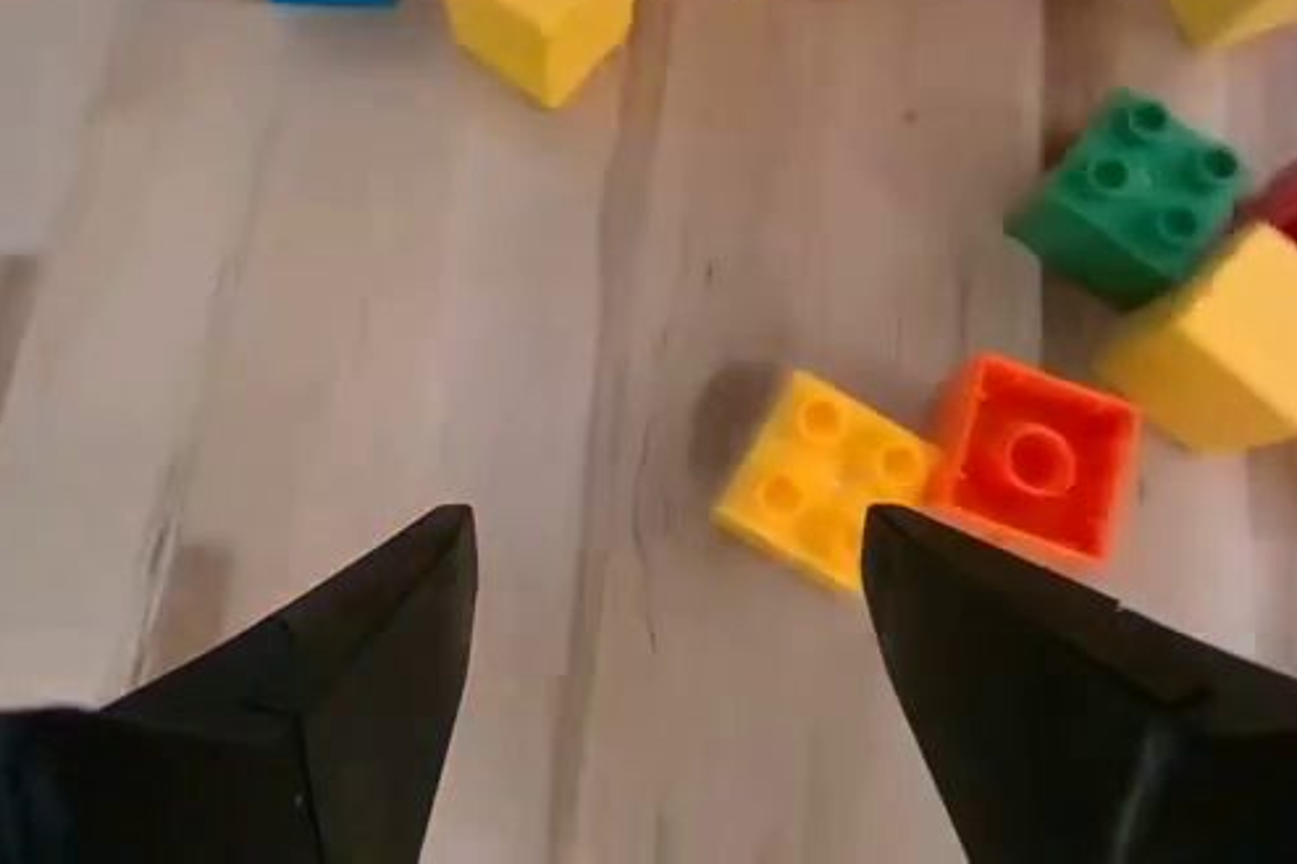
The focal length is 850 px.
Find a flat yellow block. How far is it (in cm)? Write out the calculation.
Pixel: (825, 476)
Edges: (783, 560), (870, 407)
Span in the image = √((870 - 783)² + (560 - 407)²) = 176 px
True span ≈ 3.3 cm
Depth = focal length · true span / span in the image = 850 · 3.3 / 176 = 15.9 cm
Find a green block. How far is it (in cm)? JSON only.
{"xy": [1122, 193], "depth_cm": 16.8}
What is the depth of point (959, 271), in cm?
18.8
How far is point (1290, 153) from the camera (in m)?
0.196
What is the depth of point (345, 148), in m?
0.194
